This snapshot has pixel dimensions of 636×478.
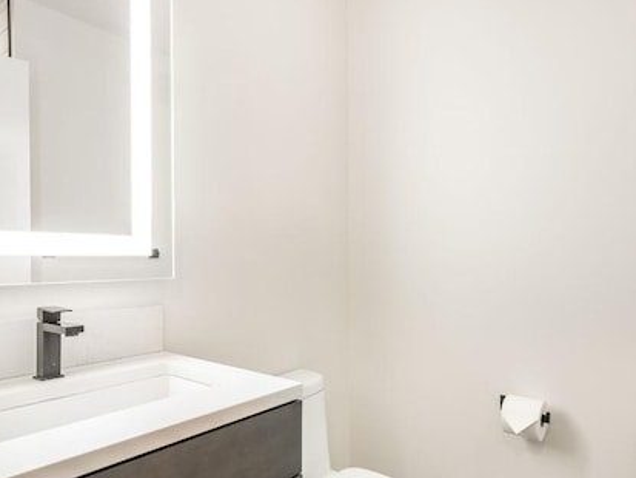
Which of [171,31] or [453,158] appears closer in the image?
[171,31]

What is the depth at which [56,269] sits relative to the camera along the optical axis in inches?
50.2

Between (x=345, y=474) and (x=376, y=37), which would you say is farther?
(x=376, y=37)

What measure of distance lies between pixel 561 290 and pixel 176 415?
4.22 feet

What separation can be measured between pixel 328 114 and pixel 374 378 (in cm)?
118

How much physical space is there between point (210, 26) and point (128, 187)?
0.62 meters

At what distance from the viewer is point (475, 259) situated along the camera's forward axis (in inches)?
69.1

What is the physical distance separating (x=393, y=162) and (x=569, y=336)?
38.4 inches

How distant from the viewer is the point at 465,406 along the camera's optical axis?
1.76 meters

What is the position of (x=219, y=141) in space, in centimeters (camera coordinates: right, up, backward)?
(-33, 33, -166)

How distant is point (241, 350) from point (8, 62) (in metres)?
1.05

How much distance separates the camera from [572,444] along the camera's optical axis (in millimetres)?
1503

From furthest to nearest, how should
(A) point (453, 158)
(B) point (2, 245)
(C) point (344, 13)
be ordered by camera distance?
(C) point (344, 13), (A) point (453, 158), (B) point (2, 245)

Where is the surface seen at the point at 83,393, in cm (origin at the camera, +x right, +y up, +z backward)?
(-56, -38, -117)

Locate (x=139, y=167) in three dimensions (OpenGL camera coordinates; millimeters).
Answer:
(-532, 213, -1489)

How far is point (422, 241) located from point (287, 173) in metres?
0.61

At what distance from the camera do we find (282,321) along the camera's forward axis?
72.0 inches

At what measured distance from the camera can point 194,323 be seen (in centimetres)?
156

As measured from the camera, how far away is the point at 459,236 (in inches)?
70.8

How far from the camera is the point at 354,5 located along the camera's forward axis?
2.19 m

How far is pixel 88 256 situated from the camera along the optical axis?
4.43 feet

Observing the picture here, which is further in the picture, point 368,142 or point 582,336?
point 368,142

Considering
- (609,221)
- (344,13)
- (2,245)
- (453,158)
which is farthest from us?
(344,13)
